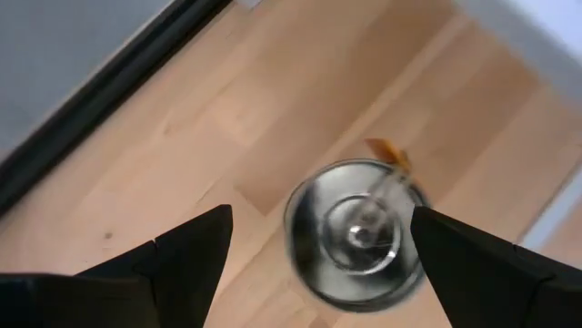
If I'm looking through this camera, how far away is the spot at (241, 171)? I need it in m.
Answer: approx. 0.238 m
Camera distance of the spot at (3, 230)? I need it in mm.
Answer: approx. 225 mm
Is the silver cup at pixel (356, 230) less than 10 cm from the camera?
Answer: no
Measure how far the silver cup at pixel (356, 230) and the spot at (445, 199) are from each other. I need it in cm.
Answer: approx. 7.8 cm
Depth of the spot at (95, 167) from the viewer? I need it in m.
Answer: approx. 0.232 m
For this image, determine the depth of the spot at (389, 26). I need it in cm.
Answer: approx. 25.6 cm
